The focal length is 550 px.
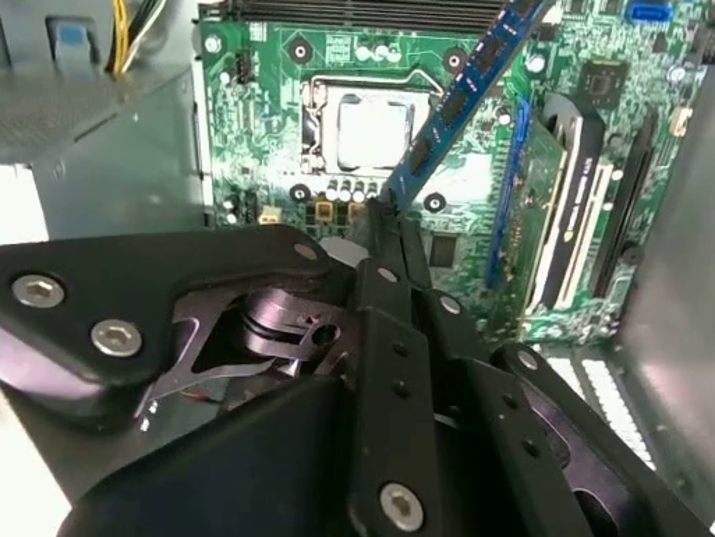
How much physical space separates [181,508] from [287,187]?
259 mm

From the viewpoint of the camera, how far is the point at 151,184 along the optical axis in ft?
0.805

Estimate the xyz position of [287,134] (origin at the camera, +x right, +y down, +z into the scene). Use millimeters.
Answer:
(-37, -71, 291)

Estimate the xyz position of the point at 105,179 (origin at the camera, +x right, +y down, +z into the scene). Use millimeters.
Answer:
(-93, -33, 201)

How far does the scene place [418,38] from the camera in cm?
26.4

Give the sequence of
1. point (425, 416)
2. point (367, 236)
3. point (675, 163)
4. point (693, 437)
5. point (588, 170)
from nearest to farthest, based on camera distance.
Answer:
1. point (425, 416)
2. point (367, 236)
3. point (588, 170)
4. point (693, 437)
5. point (675, 163)

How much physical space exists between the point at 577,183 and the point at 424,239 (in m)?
0.110

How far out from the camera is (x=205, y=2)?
0.252m

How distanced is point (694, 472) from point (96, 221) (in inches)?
11.14

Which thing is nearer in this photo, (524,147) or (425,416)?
(425,416)

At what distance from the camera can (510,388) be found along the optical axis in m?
0.101

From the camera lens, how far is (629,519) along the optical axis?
0.092m

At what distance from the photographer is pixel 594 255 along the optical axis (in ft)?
1.040

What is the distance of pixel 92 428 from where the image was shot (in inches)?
2.77

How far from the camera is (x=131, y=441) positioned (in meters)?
0.073

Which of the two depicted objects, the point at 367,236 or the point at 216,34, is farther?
the point at 216,34

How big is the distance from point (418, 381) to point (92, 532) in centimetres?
5.1

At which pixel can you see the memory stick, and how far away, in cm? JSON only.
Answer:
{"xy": [485, 69], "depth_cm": 16.4}
